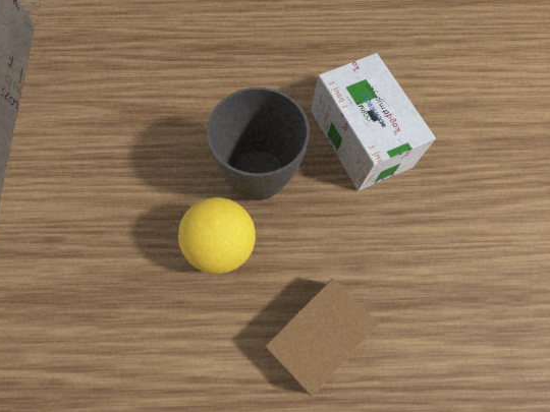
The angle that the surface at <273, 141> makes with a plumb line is 15 deg.
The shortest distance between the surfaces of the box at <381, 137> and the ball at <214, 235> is 11.5 centimeters.
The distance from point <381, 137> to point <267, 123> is 10.5 centimeters.
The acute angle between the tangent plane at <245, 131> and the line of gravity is 13 deg.
